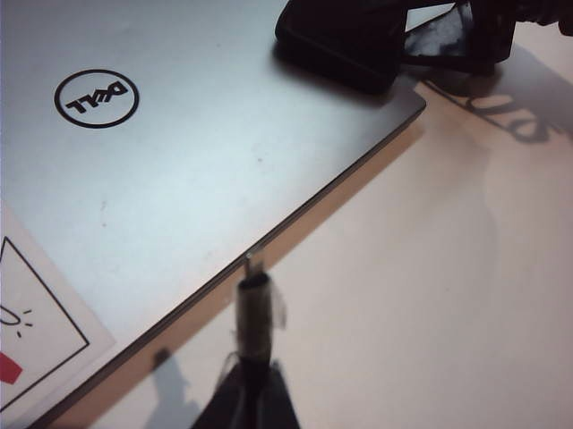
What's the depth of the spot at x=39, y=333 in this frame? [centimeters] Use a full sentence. The distance between the camera and the spot at x=39, y=333 comes out to 15.6cm.
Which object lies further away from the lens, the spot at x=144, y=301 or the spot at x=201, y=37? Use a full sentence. Of the spot at x=144, y=301 and the spot at x=201, y=37, the one farther from the camera is the spot at x=201, y=37.
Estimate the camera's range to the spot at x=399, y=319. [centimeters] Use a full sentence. Seen from the camera, the spot at x=399, y=319 lies at a depth of 21.0cm.
